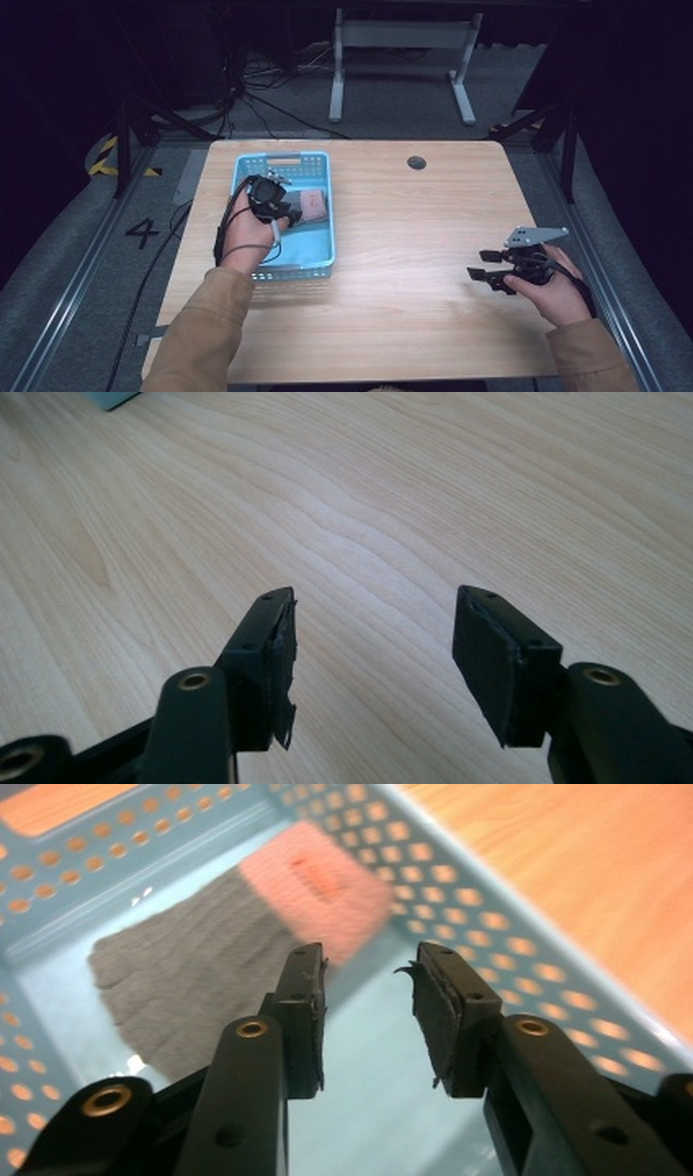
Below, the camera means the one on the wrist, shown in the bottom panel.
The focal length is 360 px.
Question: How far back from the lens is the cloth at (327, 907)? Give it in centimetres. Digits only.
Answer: 18.8

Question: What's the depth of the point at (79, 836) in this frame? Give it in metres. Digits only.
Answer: 0.193

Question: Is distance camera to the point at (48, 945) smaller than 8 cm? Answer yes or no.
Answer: no

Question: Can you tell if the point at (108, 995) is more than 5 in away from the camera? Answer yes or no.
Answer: yes

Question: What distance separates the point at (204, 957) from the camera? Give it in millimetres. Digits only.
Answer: 209

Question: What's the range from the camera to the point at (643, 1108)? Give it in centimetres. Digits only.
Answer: 6.3

